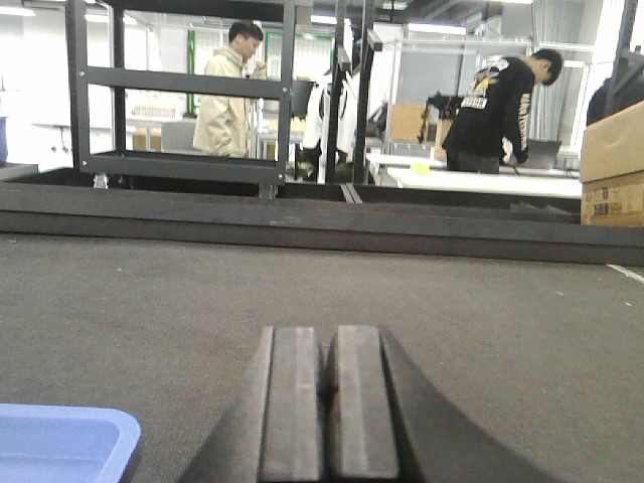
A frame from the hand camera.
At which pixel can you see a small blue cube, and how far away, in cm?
There isn't a small blue cube in this view.
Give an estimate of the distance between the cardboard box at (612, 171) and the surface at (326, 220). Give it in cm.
Around 57.9 centimeters.
